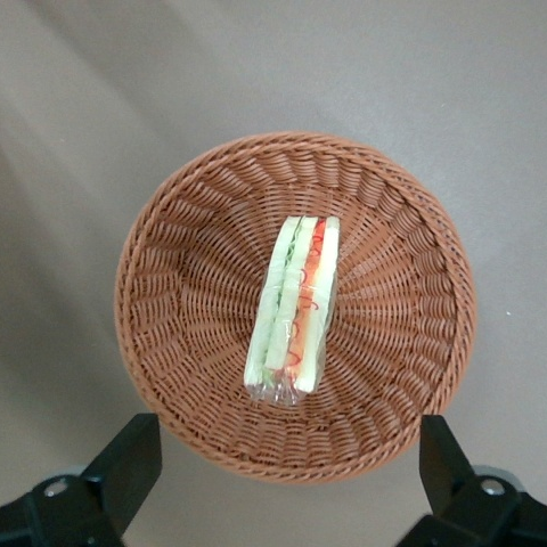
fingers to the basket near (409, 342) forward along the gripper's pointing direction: 23.1 cm
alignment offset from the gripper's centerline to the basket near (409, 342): 8.8 cm to the right / 4.3 cm down
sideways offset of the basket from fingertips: 8.8 cm to the right
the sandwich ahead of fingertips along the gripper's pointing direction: 15.1 cm
